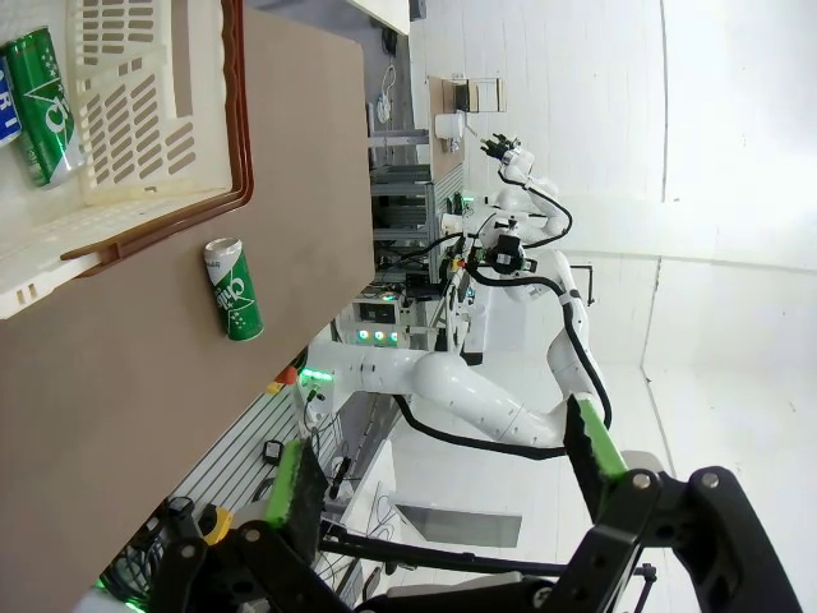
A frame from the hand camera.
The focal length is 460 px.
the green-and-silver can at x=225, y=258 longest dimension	14.0 centimetres
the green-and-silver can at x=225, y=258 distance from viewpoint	53.7 centimetres
